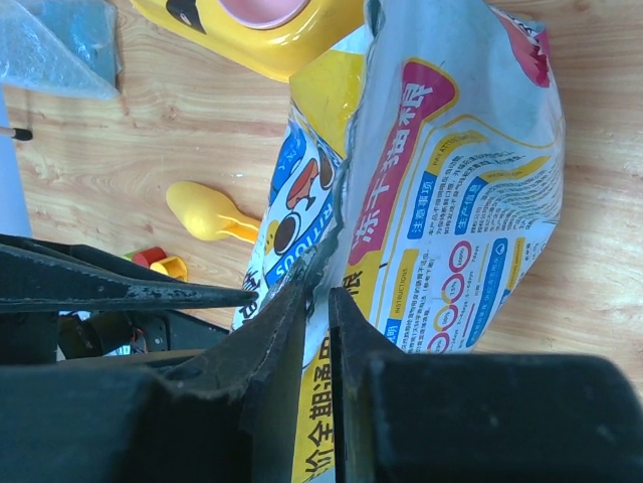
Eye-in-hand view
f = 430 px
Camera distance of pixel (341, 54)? 6.1 inches
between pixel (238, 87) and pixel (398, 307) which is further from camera pixel (238, 87)
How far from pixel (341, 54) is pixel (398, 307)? 4.6 inches
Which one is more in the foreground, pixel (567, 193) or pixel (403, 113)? pixel (403, 113)
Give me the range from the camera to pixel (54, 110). 26.1 inches
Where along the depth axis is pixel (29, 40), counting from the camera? 18.8 inches
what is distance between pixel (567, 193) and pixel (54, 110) 27.8 inches
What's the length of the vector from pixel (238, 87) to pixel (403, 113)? 13.7 inches
